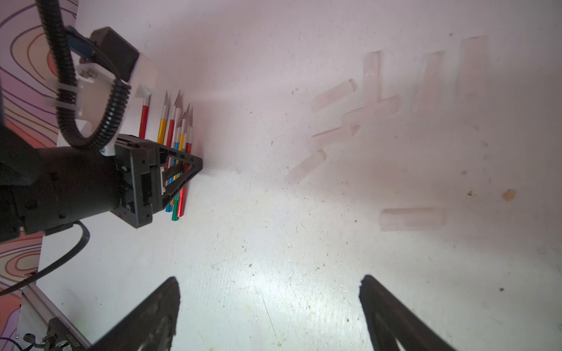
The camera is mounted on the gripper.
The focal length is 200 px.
Could you estimate how far pixel <475, 92> is from the camera? A rough figure will do.
roughly 0.15 metres
How distant is pixel <222, 226> from pixel <195, 149>? A rough figure will do.
roughly 0.11 metres
Pixel <252, 247> is how far from the camera? A rough figure will do.
roughly 0.22 metres
